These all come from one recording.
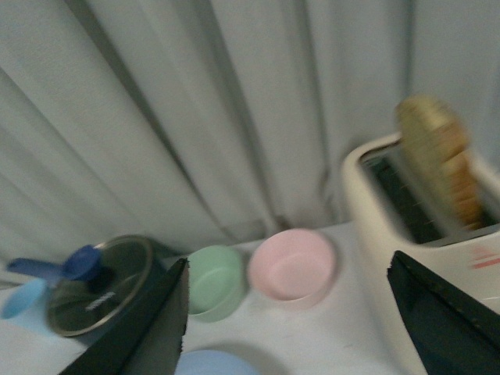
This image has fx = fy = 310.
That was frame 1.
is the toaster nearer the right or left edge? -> Right
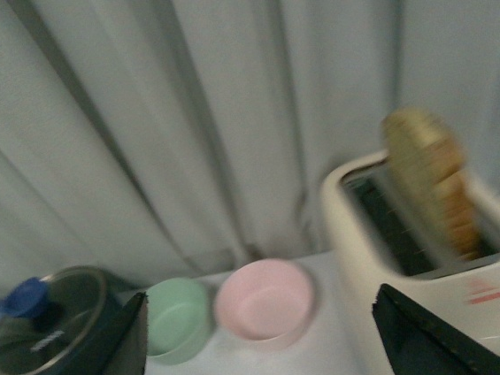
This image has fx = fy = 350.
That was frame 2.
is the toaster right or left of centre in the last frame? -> Right
